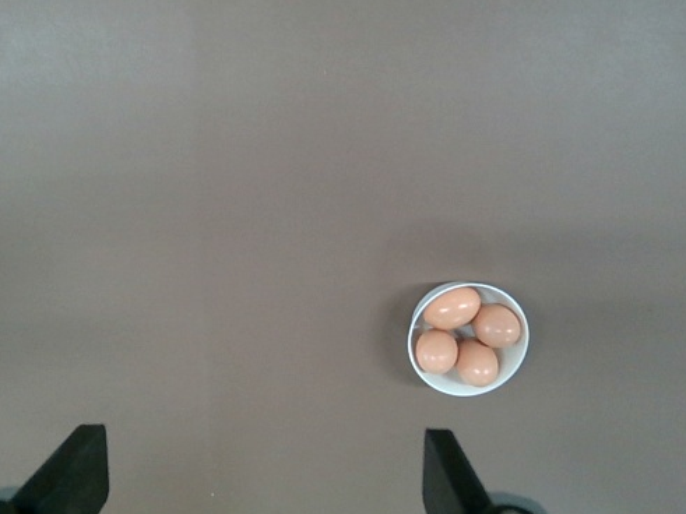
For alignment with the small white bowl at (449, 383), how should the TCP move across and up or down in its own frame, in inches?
6.2 right / 4.9 down
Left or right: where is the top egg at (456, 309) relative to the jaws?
right
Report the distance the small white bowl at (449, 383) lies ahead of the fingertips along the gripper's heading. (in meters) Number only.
0.364
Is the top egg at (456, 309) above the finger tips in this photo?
Yes
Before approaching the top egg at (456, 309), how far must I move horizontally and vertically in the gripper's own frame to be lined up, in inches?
6.3 right / 1.9 down
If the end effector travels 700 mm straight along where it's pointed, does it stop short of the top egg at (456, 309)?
No
